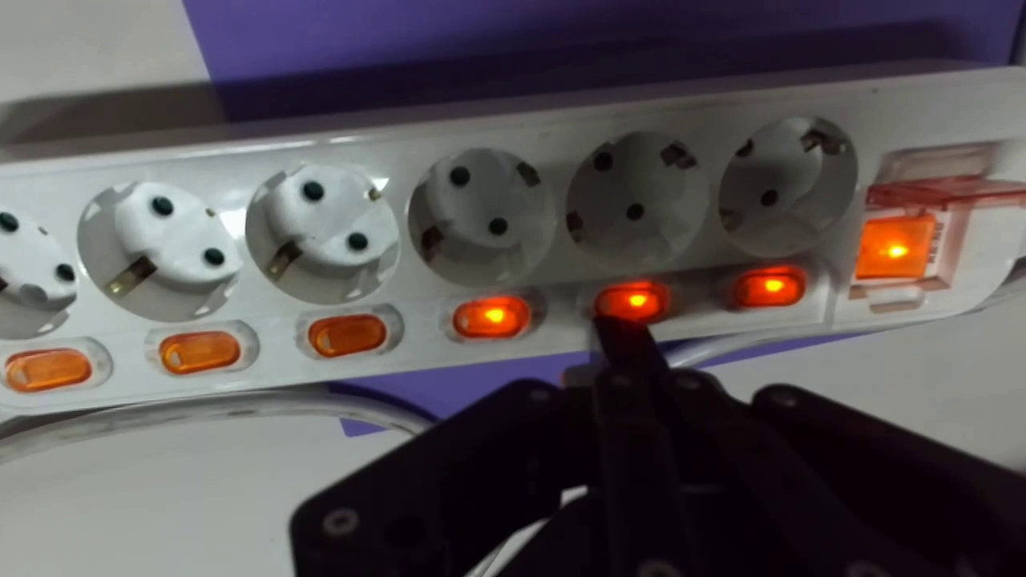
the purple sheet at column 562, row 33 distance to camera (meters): 0.18
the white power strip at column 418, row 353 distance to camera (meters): 0.18
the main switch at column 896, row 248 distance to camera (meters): 0.18
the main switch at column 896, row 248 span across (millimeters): 22
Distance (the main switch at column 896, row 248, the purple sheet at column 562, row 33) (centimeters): 12
